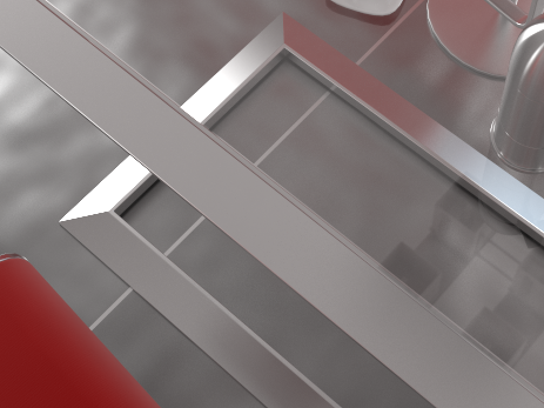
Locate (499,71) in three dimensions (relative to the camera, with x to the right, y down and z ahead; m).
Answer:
(0.32, -0.19, 1.47)

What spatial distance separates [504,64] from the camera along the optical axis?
4.83 ft

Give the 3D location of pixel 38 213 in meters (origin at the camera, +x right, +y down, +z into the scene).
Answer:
(-0.56, 0.02, 2.55)

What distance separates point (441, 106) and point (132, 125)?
434 millimetres

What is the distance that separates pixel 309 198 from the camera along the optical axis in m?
1.40

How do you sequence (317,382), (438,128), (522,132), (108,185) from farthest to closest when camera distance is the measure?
1. (108,185)
2. (317,382)
3. (438,128)
4. (522,132)

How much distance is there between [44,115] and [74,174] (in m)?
0.19

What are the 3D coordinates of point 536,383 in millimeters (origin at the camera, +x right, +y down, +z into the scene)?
(325, 221, 1271)

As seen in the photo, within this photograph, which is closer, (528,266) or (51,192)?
(528,266)

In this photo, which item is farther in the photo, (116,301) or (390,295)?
(116,301)

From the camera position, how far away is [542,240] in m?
1.35

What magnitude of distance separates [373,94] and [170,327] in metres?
1.10

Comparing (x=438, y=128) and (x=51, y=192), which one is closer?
(x=438, y=128)

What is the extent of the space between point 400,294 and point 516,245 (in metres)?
0.17

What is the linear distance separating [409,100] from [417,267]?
0.83 feet

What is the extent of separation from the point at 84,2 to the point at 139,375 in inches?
41.0

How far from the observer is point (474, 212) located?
54.1 inches

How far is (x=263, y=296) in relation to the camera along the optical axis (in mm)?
2412

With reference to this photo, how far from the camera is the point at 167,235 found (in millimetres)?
2499

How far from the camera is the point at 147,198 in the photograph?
2.54m

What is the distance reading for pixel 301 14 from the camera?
1532mm

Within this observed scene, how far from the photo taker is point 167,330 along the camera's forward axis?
7.86 feet

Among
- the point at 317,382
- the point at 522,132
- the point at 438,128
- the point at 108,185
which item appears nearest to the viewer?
the point at 522,132
